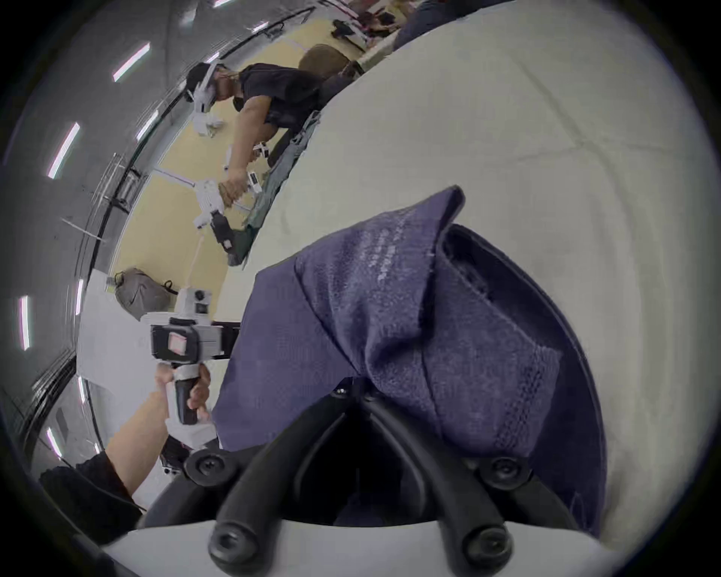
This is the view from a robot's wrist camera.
Report the depth value at the spot at column 199, row 339. Use cm. Round it. 17
closest to cam between the spot at column 306, row 110 and the spot at column 447, row 135? spot at column 447, row 135
At what distance from the camera does the spot at column 350, row 122 appear, in cm? Round it. 32
Range to the spot at column 276, row 223, in cm? Round it. 42
Estimate the camera's range to the spot at column 329, row 120. Use cm. Round it. 47
